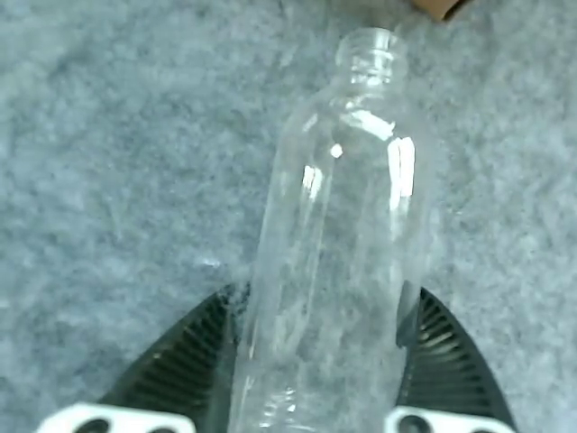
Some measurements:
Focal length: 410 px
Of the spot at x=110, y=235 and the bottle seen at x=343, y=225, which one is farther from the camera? The bottle seen at x=343, y=225 is more distant.
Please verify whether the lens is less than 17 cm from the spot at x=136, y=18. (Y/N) Y
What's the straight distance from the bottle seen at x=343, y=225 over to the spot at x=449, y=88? Looks like 5.9 cm.
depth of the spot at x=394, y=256 Depth: 13.8 cm.
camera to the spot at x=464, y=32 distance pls 14.1 cm.
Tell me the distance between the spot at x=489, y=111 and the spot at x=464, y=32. Just about 2.8 cm.
